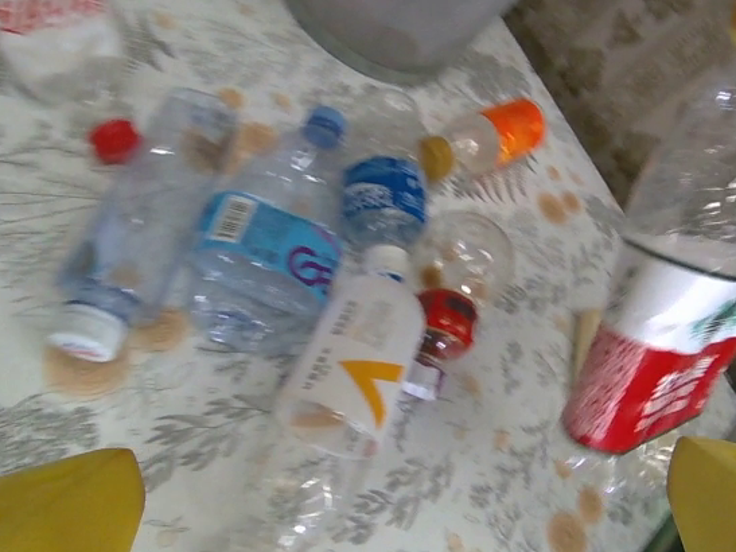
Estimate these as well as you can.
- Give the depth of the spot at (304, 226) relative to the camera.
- 341 millimeters
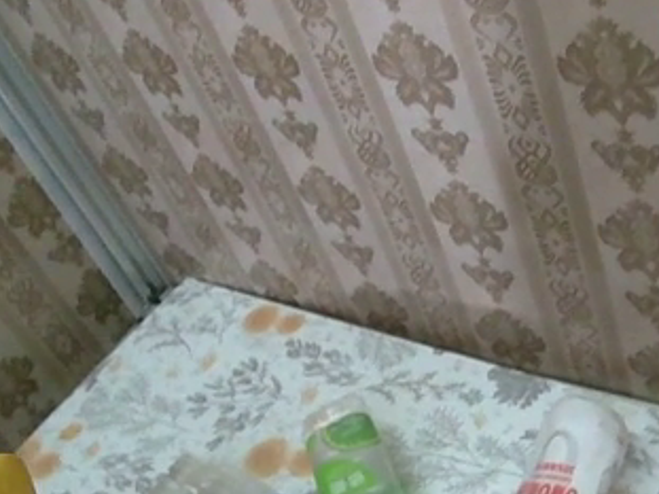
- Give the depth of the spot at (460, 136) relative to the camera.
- 572 millimeters
